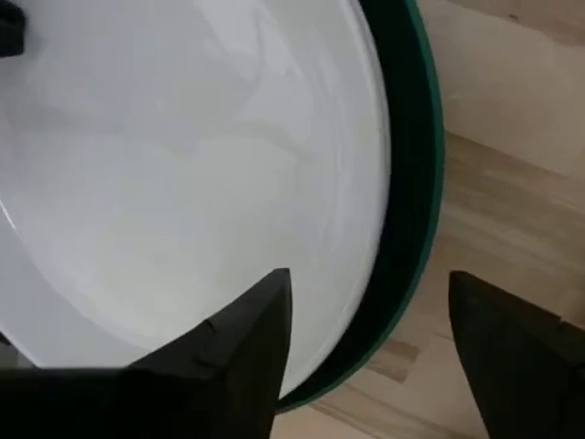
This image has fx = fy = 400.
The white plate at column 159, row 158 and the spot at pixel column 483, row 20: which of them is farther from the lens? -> That would be the white plate at column 159, row 158.
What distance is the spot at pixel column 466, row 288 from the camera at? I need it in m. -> Looks like 0.089 metres.
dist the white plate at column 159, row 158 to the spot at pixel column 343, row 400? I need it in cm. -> It's about 16.6 centimetres.
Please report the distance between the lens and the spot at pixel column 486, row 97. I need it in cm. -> Around 15.5 centimetres.
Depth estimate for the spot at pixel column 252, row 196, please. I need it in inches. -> The depth is 7.7 inches.
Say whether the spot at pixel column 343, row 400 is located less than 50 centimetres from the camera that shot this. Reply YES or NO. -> YES
